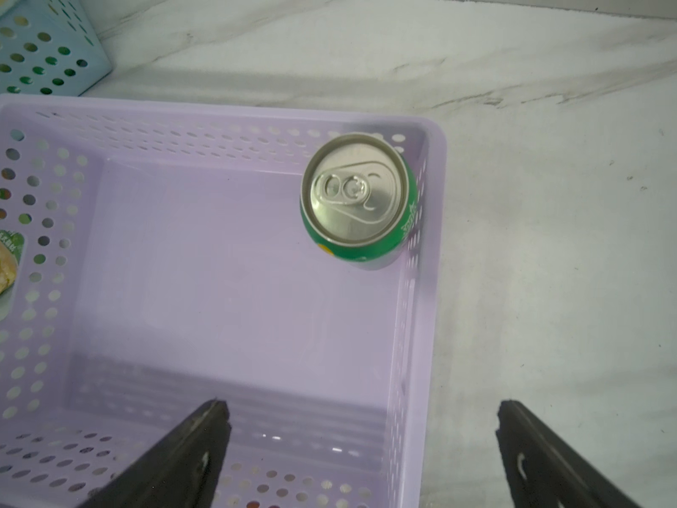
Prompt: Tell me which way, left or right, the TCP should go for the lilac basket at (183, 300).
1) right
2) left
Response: 2

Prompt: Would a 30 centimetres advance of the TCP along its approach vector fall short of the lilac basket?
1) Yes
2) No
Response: 2

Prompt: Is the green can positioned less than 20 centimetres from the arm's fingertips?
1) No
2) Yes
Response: 2

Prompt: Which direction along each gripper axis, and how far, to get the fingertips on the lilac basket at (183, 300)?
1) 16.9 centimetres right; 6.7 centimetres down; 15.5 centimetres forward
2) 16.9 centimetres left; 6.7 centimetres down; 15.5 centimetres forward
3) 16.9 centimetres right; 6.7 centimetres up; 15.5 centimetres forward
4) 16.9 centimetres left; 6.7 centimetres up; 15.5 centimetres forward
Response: 2

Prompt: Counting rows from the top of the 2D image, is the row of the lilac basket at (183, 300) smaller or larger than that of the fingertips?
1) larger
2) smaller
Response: 2

